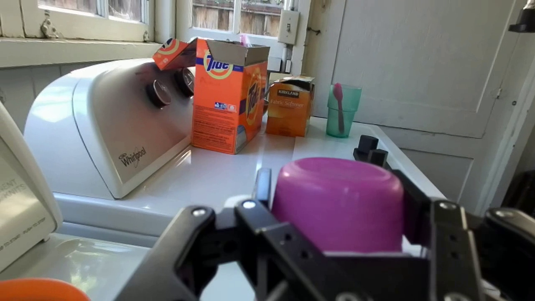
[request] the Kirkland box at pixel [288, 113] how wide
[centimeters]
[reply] Maybe 11.3 centimeters.
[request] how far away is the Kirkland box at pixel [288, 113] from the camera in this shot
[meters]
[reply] Looks like 0.796 meters.
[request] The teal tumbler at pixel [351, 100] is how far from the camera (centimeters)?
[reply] Approximately 83.4 centimeters.
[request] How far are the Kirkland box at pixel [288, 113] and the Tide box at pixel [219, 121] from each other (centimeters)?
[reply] Somewhere around 23.3 centimeters.
